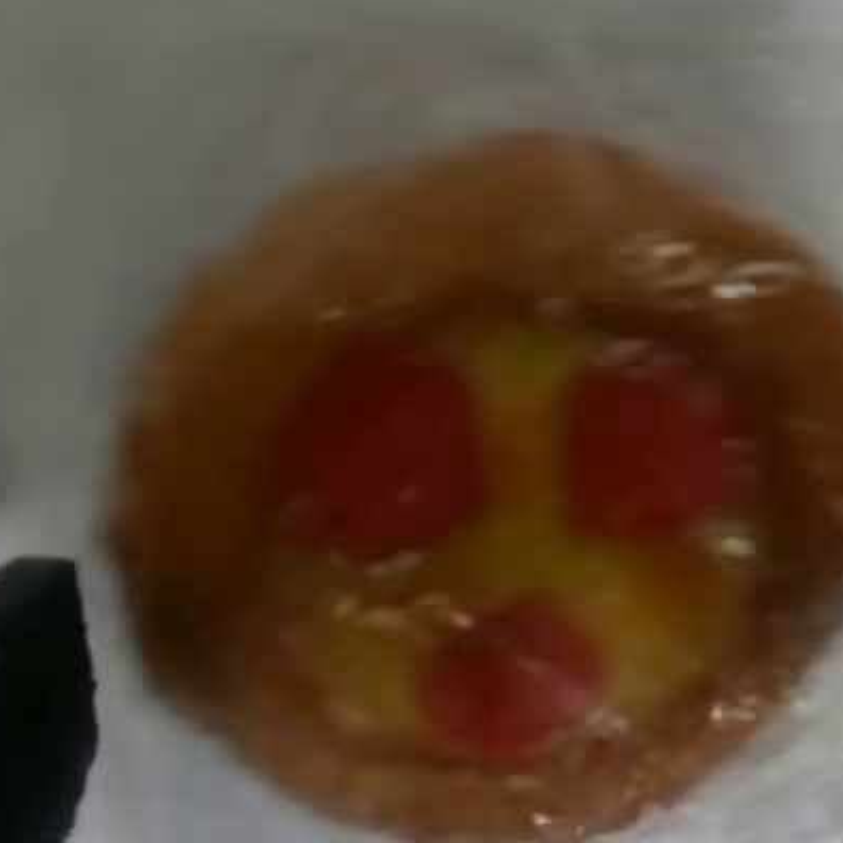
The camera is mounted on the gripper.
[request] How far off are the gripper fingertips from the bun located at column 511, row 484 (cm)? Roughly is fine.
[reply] 2 cm
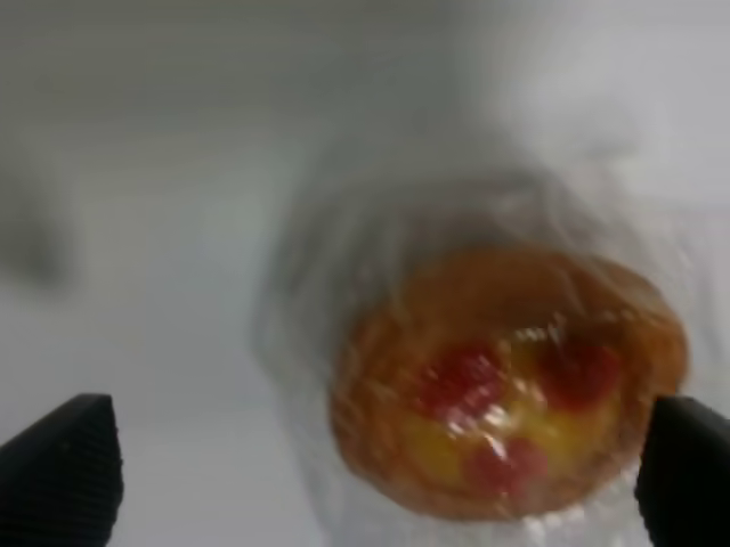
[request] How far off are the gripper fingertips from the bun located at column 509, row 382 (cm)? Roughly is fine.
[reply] 3 cm
